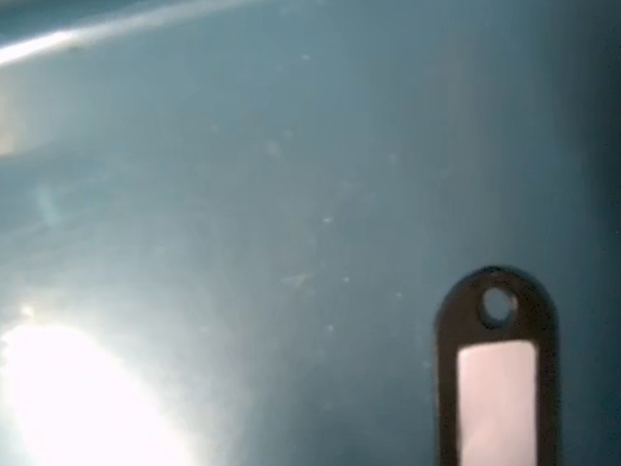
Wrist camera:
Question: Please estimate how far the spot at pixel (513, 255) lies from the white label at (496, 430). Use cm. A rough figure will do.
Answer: 3 cm

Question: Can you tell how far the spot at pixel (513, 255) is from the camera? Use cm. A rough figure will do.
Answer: 9 cm

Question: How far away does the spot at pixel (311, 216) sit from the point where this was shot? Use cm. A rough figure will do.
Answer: 10 cm

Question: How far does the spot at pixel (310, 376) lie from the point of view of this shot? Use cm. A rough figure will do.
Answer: 10 cm

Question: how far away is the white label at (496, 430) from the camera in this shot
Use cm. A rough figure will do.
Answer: 9 cm

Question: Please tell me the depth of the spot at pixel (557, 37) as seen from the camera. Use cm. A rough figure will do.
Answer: 9 cm

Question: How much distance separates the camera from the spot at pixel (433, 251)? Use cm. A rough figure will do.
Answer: 9 cm

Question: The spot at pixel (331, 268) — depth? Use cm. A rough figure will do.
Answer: 10 cm

